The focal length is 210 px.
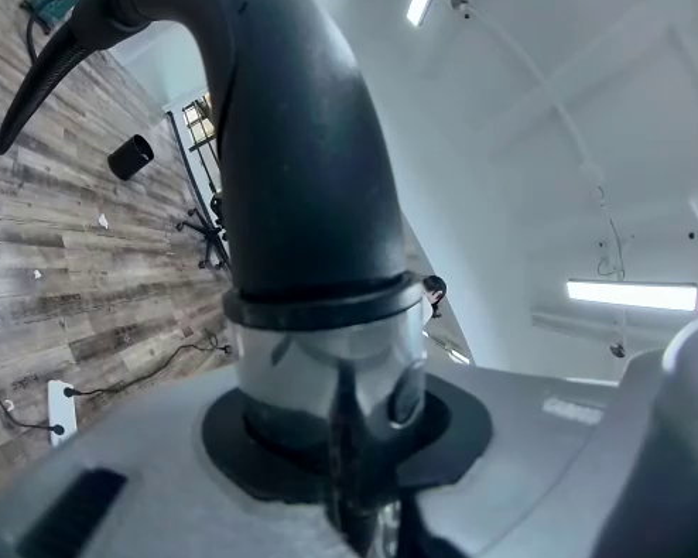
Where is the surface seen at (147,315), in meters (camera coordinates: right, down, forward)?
(-1.040, 0.235, 0.854)

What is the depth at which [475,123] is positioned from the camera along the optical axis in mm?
2233

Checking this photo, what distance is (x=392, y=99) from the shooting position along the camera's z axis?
92.41 inches

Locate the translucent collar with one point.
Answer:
[322, 359]

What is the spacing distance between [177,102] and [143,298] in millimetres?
2928

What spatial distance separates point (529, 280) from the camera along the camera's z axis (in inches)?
111.16

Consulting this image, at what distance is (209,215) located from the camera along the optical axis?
2.082 metres

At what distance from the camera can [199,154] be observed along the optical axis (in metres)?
2.136

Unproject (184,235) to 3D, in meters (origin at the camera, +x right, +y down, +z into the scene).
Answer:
(-1.429, -0.341, 1.517)

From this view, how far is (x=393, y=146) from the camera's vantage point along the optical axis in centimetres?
242.2

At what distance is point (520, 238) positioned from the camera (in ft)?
8.707

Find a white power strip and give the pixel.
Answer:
[60, 407]

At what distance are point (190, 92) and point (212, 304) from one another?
2.904 m

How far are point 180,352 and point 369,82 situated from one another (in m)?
3.699

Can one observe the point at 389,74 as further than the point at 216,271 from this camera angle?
Yes

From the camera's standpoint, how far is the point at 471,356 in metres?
3.019

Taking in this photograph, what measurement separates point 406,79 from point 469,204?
2125 mm

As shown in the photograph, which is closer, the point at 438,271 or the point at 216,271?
the point at 216,271

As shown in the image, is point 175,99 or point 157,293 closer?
point 157,293
